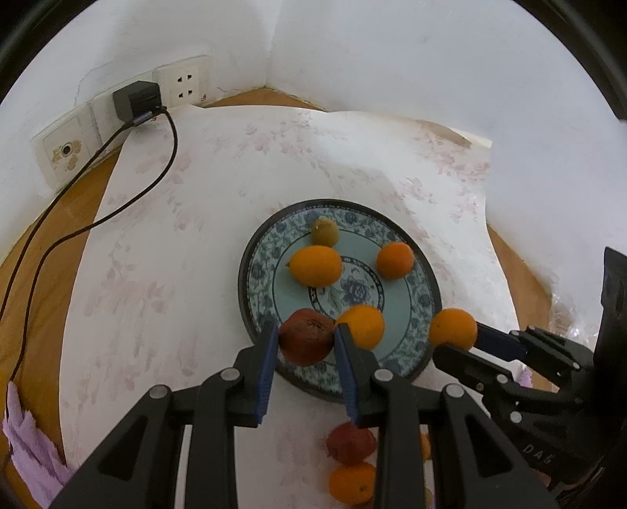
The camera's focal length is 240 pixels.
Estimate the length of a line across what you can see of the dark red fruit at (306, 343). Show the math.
Physical span ≈ 3.2 cm
Endpoints: (306, 308), (306, 367)
Span in pixels = 367 - 308 = 59 px
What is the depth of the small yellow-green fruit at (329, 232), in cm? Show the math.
Physical span ≈ 2.4 cm
Endpoints: (311, 229), (339, 234)
Span in pixels = sqrt((339 - 311)^2 + (234 - 229)^2) = 28 px
Distance from the camera = focal length * physical span / span in pixels = 240 * 2.4 / 28 = 20.6 cm
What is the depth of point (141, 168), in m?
0.20
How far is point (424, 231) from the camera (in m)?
0.26
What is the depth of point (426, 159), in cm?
31.2
